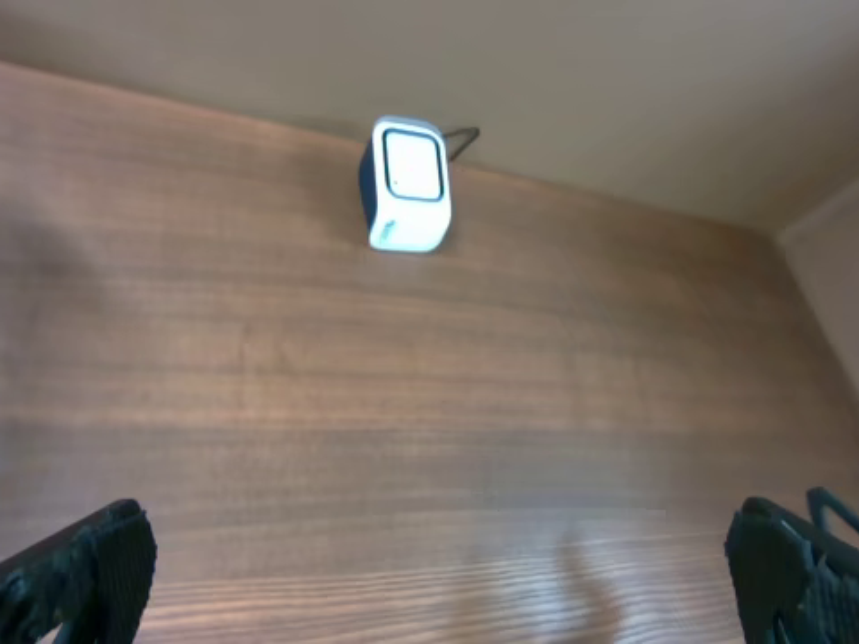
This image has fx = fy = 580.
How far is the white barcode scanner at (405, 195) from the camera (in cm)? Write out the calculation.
Real span ~ 14.4 cm
Edge pixels: (405, 118), (405, 251)
Span in pixels = 251 - 118 = 133 px
Distance = focal length * real span / span in pixels = 580 * 14.4 / 133 = 62.8 cm
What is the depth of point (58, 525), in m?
0.404
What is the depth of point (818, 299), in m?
1.004
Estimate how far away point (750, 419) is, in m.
0.781
